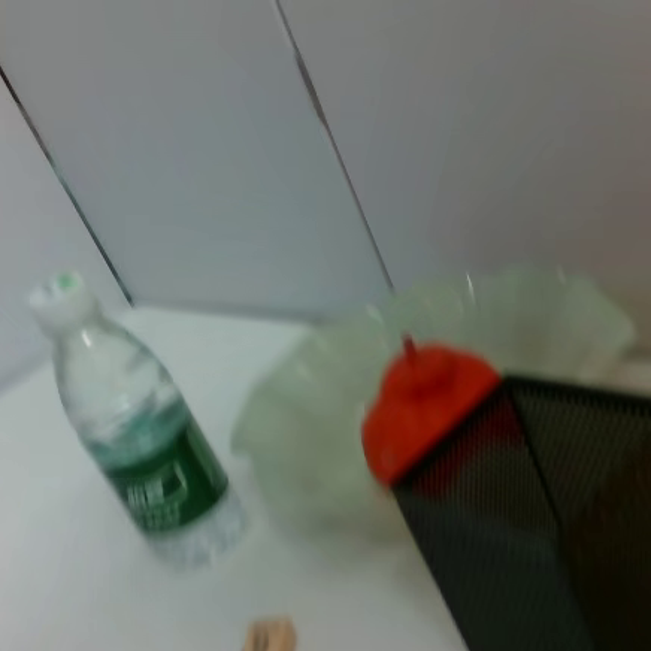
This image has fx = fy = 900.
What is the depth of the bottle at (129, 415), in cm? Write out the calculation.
Actual span ≈ 18.0 cm
Endpoints: (48, 280), (214, 557)
Apparent span = √((214 - 48)² + (557 - 280)²) = 323 px
Depth = focal length × actual span / apparent span = 900 × 18.0 / 323 = 50.2 cm
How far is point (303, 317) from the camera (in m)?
0.754
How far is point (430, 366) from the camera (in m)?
0.461
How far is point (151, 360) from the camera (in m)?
0.483
